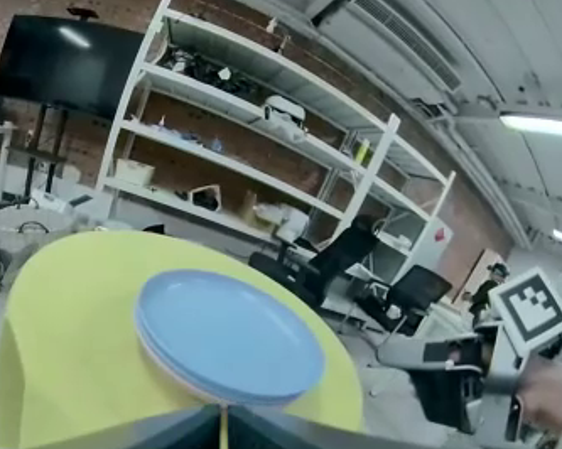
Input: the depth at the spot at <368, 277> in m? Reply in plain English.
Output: 2.39 m.
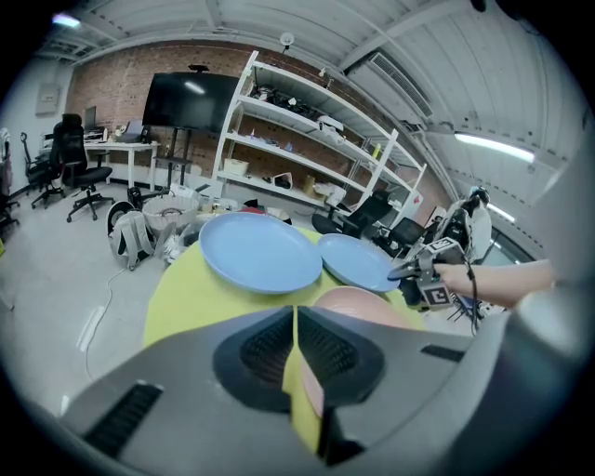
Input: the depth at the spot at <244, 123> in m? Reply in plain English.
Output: 1.56 m.
